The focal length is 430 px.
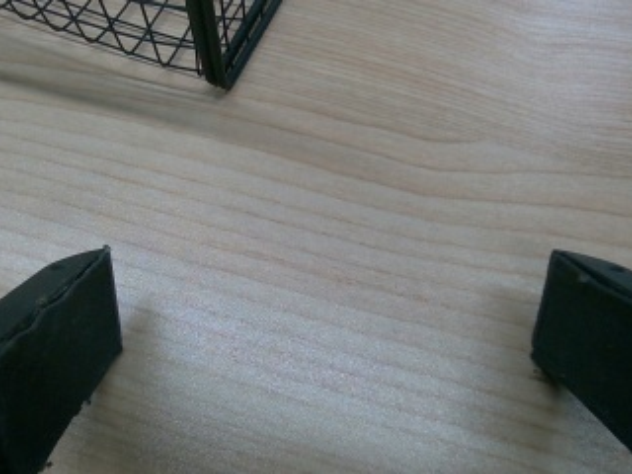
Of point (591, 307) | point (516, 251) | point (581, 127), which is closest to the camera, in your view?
point (591, 307)

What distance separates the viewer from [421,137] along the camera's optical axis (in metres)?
0.124

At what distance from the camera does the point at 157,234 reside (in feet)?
0.347

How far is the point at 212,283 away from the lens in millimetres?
101

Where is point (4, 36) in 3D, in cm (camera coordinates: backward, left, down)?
(-13.6, 10.4, -6.7)

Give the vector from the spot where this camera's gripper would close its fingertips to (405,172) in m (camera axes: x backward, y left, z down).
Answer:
(-0.006, -0.023, -0.024)

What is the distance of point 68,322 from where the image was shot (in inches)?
2.55

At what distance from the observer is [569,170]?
0.122 metres

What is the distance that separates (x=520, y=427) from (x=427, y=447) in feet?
0.065

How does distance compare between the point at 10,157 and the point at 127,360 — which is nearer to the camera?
the point at 127,360

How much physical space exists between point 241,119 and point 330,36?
0.045 metres

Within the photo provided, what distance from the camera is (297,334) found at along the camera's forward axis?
9.6 centimetres

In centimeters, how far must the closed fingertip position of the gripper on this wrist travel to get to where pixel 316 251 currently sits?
0.7

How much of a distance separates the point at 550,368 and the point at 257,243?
0.225 feet

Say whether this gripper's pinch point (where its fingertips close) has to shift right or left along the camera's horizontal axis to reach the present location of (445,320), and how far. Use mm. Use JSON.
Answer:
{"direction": "right", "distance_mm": 28}

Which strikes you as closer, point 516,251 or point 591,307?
point 591,307

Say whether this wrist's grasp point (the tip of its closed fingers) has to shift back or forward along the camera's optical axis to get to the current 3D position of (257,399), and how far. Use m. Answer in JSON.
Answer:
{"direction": "back", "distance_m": 0.023}

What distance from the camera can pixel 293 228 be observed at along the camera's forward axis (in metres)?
0.109

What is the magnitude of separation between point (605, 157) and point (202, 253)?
4.46 inches

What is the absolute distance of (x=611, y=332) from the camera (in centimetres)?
7.0

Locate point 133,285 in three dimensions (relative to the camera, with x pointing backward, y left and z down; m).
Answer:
(-0.099, 0.044, 0.012)

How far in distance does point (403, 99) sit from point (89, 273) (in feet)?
0.329

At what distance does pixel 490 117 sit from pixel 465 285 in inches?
2.17

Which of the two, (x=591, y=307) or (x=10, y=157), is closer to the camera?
(x=591, y=307)

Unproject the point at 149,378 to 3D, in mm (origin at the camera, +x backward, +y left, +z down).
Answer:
(-90, 36, 30)

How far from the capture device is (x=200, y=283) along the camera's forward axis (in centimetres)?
10.0

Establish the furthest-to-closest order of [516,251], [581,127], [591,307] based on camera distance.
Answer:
1. [581,127]
2. [516,251]
3. [591,307]
